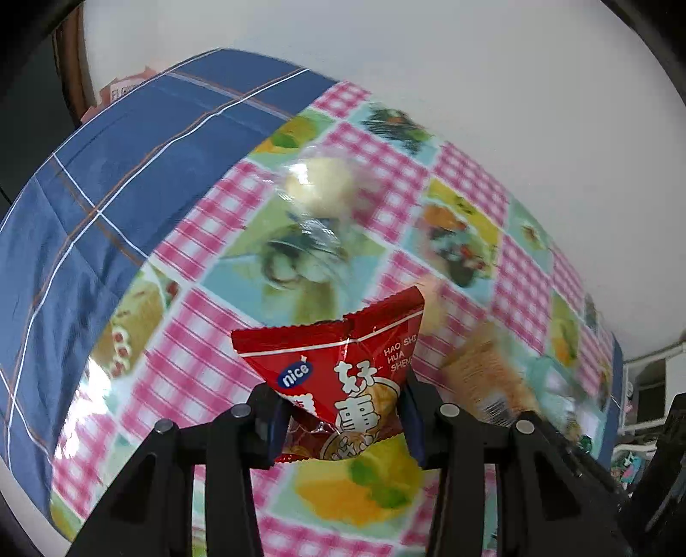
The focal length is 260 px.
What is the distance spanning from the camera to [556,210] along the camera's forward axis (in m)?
0.30

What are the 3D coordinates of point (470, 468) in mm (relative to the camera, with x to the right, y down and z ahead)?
(32, 43, 49)

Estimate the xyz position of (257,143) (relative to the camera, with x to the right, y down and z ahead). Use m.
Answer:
(-0.089, -0.158, 0.232)

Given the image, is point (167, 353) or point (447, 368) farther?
point (447, 368)

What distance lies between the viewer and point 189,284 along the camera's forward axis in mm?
173

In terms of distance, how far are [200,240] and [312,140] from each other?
16.1cm

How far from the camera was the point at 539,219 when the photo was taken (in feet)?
1.09

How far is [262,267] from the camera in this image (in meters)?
0.20

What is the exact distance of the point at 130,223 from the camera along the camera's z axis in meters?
0.17

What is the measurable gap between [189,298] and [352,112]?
0.28 m

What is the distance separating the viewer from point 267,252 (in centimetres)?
20.0

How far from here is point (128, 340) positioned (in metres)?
0.14

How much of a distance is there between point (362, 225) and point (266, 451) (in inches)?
8.08

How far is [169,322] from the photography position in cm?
16.0

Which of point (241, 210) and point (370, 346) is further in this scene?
point (241, 210)

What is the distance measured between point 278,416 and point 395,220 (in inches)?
8.44

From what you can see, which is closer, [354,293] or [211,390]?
[211,390]

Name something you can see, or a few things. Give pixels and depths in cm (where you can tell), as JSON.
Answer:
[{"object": "red snack packet", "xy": [343, 377], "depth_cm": 8.2}, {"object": "patterned tablecloth", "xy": [214, 240], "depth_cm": 18.9}, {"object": "bun", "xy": [317, 188], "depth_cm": 18.1}, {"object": "blue checked cloth", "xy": [107, 171]}]
